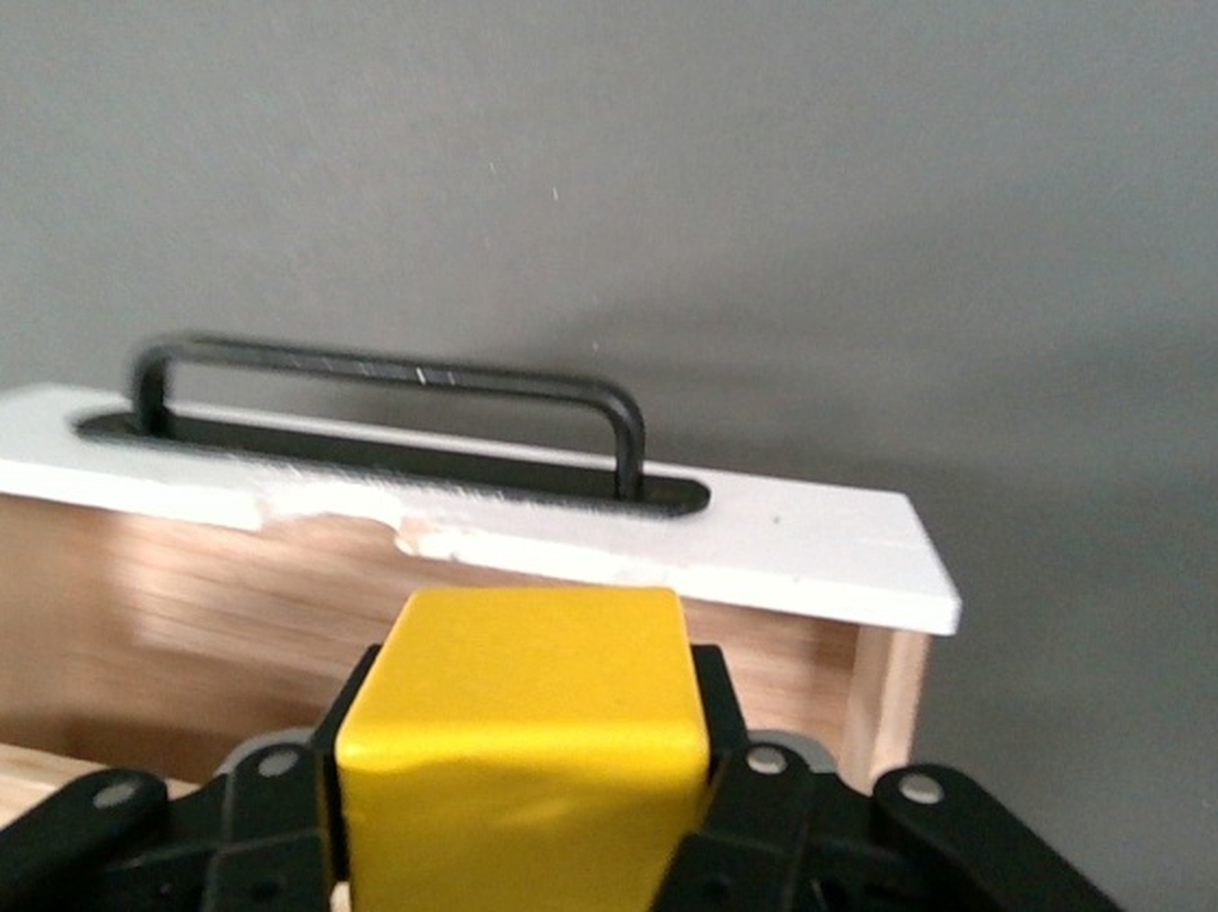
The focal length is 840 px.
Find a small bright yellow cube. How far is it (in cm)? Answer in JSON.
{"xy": [524, 752], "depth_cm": 11.0}
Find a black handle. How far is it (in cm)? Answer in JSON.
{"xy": [598, 394], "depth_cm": 24.2}
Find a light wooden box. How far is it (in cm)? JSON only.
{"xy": [120, 604], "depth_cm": 32.2}
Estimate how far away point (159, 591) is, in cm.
31.8
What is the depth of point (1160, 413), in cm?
35.4
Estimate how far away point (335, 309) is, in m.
0.41
